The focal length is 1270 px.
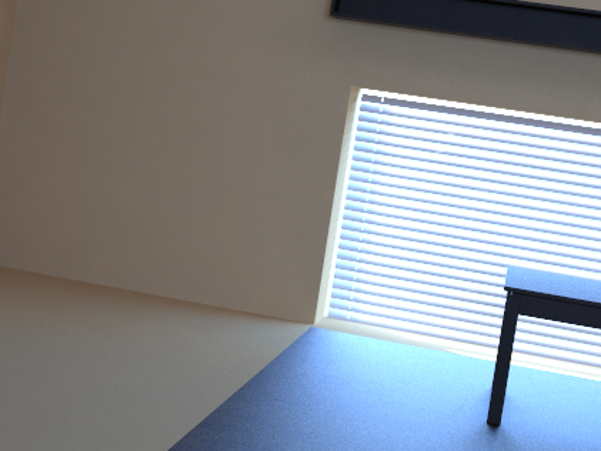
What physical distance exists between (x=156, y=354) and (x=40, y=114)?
7.57 ft

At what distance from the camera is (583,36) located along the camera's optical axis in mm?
6965

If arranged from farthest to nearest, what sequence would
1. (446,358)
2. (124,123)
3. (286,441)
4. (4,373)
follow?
(124,123)
(446,358)
(4,373)
(286,441)

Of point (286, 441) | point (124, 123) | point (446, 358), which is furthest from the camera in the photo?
point (124, 123)

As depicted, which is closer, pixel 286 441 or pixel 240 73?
pixel 286 441

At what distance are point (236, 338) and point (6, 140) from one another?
6.94 ft

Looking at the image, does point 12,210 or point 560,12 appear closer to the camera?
point 560,12

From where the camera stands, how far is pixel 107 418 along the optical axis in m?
4.64

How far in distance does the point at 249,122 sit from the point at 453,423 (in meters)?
2.57

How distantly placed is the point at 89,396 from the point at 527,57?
3378mm

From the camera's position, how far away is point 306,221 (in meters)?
7.33

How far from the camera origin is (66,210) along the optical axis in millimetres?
7588

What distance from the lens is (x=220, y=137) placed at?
7.39 metres

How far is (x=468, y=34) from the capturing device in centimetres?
699

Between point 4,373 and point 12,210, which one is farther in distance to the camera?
point 12,210

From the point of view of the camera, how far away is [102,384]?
5.14 metres

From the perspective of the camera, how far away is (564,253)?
7.43 m

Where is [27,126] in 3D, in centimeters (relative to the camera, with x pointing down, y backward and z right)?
(-60, -760, -165)

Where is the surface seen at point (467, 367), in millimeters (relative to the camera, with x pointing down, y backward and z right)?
(749, -6777, 881)

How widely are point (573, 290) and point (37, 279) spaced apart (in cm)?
325

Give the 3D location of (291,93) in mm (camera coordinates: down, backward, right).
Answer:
(-765, -7300, -51)

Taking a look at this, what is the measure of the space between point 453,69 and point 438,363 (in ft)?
5.42

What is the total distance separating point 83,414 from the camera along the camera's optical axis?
15.2ft
